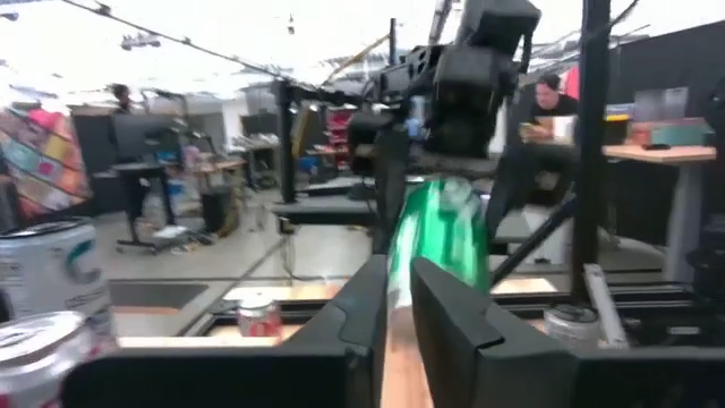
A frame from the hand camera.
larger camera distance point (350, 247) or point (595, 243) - Point (350, 247)
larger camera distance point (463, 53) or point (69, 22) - Point (69, 22)
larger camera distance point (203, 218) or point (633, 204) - Point (203, 218)
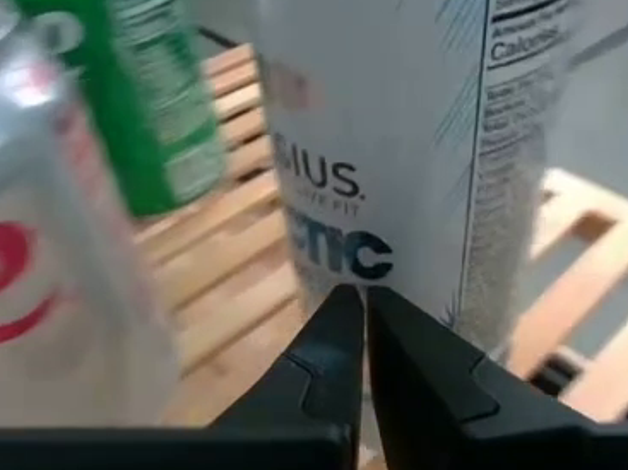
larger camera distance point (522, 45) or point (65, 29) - Point (65, 29)
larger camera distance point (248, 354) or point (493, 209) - Point (248, 354)
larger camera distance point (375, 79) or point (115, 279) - Point (115, 279)
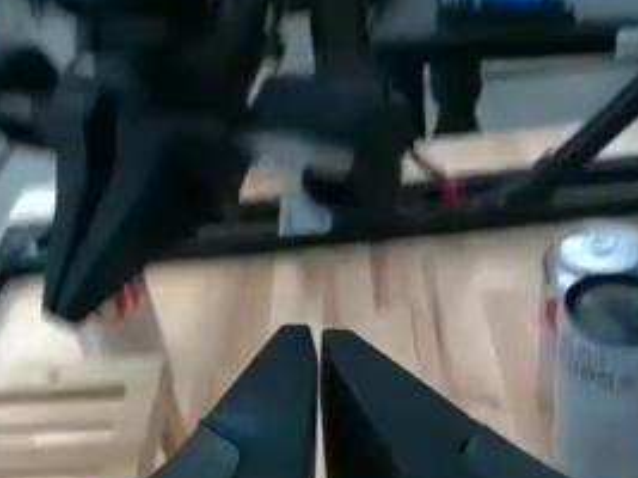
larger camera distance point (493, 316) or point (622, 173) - Point (622, 173)
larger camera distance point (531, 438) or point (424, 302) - Point (424, 302)
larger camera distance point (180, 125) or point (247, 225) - Point (247, 225)
